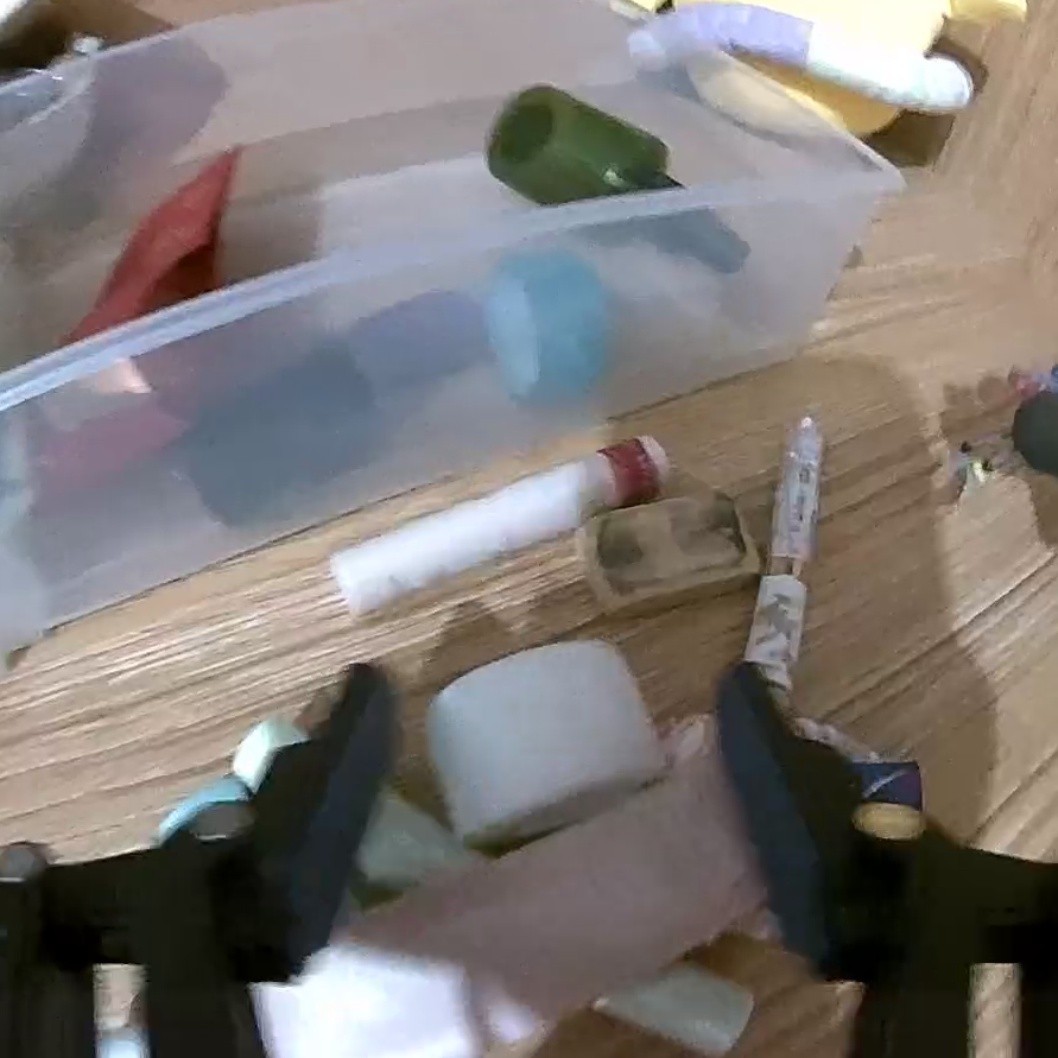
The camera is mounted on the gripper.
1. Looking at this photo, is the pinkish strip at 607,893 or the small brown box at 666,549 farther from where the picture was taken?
the small brown box
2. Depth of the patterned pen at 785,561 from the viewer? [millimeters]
roughly 167 mm
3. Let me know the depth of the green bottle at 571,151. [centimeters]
roughly 22.4 cm
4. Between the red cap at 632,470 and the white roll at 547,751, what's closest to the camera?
the white roll
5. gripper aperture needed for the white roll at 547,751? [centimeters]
roughly 3.9 cm
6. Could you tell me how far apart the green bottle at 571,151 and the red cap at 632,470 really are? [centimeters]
roughly 12.0 cm
